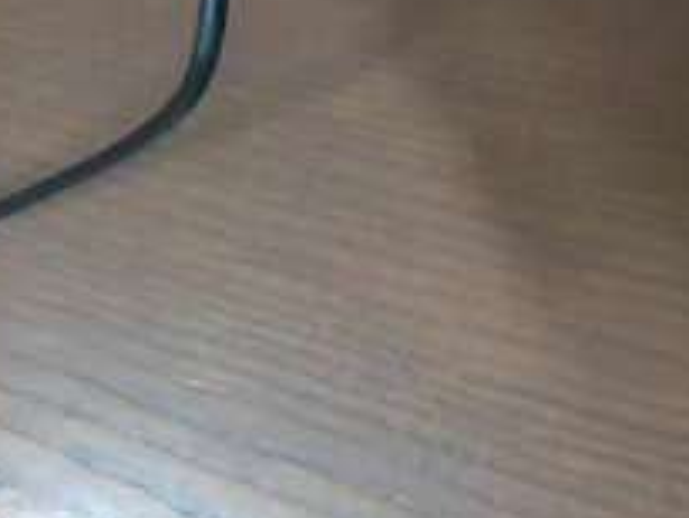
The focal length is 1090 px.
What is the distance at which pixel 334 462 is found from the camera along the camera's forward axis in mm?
261

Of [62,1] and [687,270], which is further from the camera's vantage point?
[62,1]

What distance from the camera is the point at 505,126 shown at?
0.265 metres

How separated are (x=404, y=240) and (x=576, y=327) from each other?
43 mm

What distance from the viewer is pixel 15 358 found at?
10.65 inches

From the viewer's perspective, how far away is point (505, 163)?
0.866ft

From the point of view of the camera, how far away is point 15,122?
27.6 cm

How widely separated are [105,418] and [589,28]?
0.148m

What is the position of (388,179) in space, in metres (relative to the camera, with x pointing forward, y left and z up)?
(0.266, -0.010, 0.019)

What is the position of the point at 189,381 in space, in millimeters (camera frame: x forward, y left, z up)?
(266, 38, -30)

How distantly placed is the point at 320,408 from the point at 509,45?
9.7 centimetres

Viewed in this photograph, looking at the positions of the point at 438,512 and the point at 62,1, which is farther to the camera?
the point at 62,1

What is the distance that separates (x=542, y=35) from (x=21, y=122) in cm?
13.1

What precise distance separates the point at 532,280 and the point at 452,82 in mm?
50

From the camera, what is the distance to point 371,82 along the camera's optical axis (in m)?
0.269

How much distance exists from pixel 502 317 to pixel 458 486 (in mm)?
40

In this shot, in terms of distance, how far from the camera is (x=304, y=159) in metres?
0.268

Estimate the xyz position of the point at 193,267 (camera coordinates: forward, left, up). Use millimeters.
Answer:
(268, 38, -2)

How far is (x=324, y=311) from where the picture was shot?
10.42 inches

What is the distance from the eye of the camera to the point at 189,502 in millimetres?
263
